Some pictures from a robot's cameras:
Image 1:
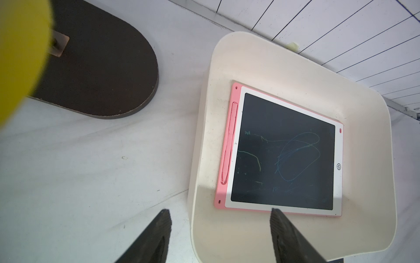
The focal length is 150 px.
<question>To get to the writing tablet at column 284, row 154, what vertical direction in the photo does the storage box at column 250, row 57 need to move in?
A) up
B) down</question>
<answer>B)</answer>
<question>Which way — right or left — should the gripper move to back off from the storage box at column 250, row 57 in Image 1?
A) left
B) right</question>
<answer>A)</answer>
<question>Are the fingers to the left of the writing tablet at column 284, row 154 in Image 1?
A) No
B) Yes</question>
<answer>B)</answer>
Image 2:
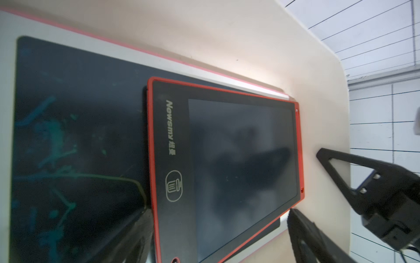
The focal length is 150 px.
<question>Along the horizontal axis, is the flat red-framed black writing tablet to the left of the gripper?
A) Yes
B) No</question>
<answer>B)</answer>
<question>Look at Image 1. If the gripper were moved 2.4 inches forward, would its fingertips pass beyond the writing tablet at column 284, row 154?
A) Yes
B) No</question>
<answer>B)</answer>
